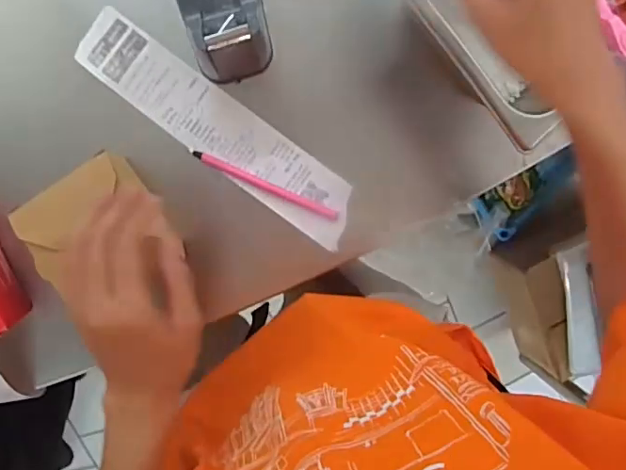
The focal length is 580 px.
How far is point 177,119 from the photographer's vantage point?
46.4cm

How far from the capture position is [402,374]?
1.152 feet

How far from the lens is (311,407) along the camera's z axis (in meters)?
0.361

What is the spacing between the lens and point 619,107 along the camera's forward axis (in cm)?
27.5

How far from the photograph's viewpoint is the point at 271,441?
1.189 feet

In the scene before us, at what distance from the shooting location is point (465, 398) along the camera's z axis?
29.9cm

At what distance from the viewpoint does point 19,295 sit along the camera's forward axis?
1.494ft

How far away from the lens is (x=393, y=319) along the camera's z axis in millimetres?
462
